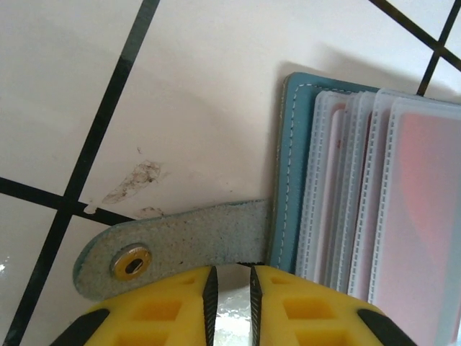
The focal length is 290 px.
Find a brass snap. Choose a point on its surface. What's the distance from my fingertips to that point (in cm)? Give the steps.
Where the fingertips would meet: at (233, 278), depth ≈ 9.4 cm
Brass snap: at (132, 261), depth ≈ 8.1 cm
Ahead = object depth − fingertip depth = 8.1 − 9.4 = -1.3 cm
Right of the fingertips ≈ -2.9 cm
Down from the fingertips ≈ -0.9 cm
Total distance = √(ahead² + right² + down²) = √((-1.3)² + (-2.9)² + (-0.9)²) = 3.3 cm
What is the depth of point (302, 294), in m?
0.07
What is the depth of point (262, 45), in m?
0.09
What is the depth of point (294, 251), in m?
0.10
